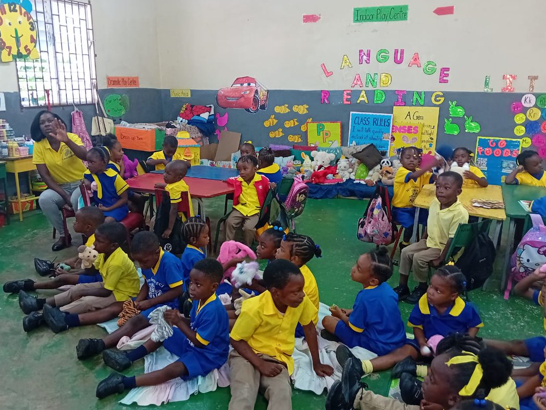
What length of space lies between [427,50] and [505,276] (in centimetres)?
461

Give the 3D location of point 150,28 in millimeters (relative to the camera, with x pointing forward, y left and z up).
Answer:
(9397, 2430, 3482)

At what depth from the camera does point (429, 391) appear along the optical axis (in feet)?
6.93

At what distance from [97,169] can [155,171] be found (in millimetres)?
1254

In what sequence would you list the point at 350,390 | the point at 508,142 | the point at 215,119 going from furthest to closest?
the point at 215,119 → the point at 508,142 → the point at 350,390

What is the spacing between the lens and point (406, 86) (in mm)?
7962

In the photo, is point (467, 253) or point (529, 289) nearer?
point (529, 289)

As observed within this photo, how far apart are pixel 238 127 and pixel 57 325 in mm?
6418

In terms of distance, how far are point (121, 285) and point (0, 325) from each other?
1000 mm

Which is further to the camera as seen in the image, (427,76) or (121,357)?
(427,76)

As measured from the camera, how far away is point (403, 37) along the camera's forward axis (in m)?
7.84

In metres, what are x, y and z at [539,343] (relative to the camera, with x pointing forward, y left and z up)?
(3.04, -1.70, -0.88)

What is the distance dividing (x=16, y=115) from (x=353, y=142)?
17.6ft

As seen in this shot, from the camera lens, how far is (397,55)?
7919 mm

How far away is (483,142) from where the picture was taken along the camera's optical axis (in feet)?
25.2

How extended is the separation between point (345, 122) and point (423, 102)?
1338 millimetres

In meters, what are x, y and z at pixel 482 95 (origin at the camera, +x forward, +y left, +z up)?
(7.55, -3.28, 1.71)

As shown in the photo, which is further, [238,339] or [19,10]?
[19,10]

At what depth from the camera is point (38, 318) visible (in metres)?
3.52

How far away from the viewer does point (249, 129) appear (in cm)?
924

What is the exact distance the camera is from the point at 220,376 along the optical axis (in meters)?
2.94

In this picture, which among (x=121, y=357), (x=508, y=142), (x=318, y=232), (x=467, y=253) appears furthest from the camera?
(x=508, y=142)

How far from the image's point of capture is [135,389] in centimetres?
282
